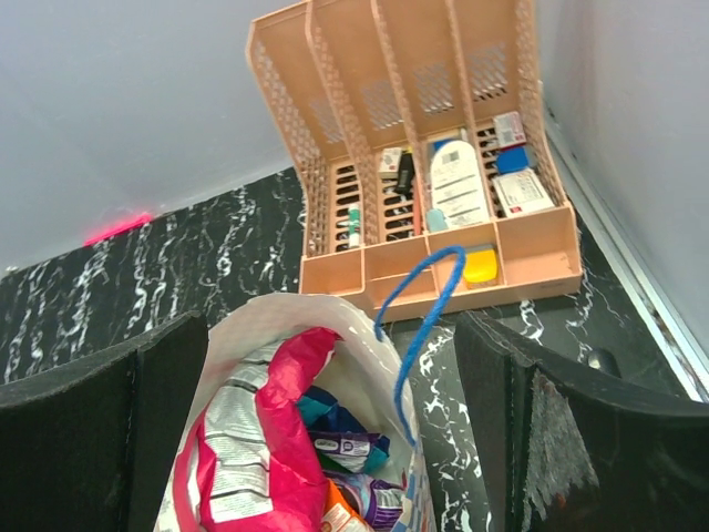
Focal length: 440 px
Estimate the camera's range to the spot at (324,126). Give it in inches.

27.2 in

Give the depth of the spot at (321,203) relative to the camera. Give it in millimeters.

674 mm

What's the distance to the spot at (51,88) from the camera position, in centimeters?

66.5 cm

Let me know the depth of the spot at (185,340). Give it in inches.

5.0 in

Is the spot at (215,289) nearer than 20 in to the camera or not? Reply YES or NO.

NO

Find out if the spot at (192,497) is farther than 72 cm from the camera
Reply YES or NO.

NO

